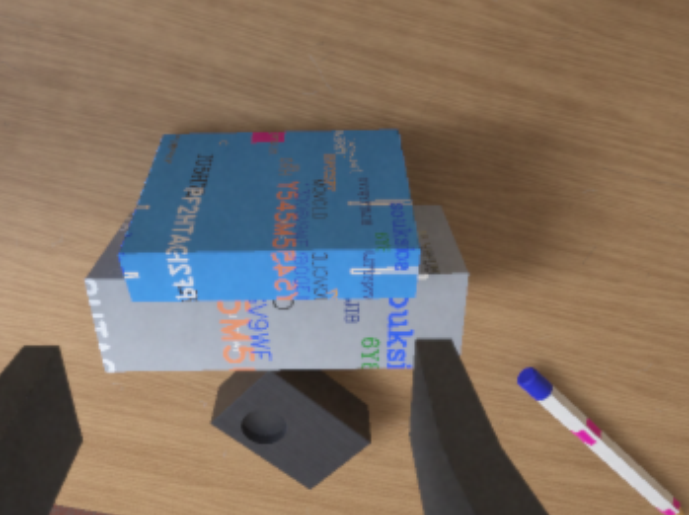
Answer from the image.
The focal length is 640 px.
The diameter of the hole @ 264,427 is 0.8 inches.
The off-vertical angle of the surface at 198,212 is 13°.
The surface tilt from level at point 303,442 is 0°.
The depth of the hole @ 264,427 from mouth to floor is 0.2 inches.
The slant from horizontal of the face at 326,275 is 13°.
